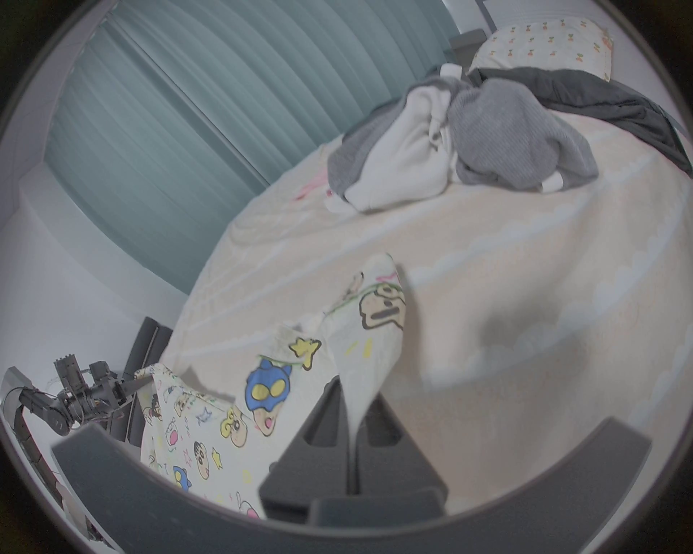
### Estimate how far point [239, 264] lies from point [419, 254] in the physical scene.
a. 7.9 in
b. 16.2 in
b

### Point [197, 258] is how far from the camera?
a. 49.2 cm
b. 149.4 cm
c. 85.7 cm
b

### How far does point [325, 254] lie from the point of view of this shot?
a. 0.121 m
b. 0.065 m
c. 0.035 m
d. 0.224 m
d

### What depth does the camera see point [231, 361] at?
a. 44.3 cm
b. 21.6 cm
b

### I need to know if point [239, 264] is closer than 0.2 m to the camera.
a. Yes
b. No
b

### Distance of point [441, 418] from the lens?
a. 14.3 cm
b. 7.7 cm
b

